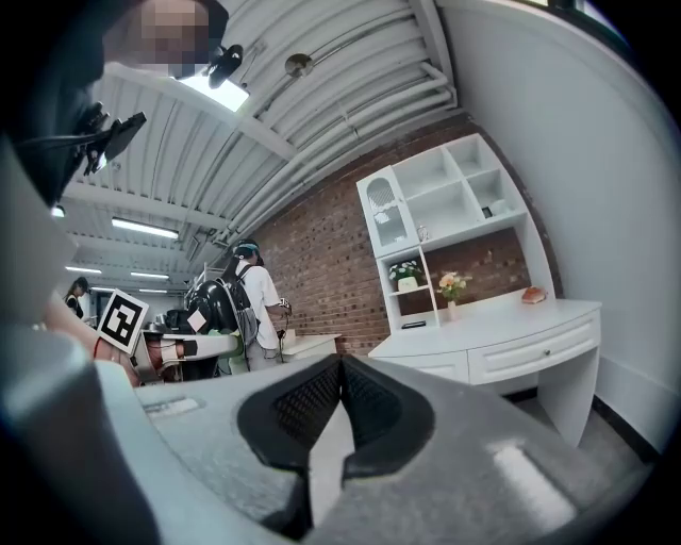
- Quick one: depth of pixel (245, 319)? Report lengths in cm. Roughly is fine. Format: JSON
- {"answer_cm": 84}
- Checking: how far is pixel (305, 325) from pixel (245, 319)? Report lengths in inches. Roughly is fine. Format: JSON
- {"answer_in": 38}
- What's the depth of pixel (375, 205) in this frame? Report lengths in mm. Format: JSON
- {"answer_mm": 1084}
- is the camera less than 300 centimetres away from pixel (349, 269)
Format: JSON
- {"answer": true}
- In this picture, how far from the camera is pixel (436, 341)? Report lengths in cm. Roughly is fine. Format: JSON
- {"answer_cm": 61}
